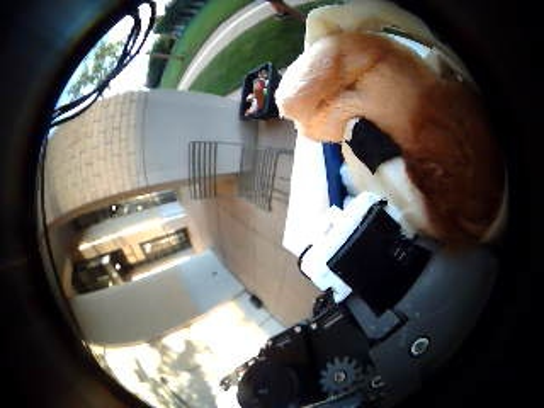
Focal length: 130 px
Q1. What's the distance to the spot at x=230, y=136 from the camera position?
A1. around 121 cm

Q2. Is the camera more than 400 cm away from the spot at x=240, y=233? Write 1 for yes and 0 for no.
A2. 0

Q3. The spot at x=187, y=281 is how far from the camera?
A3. around 275 cm

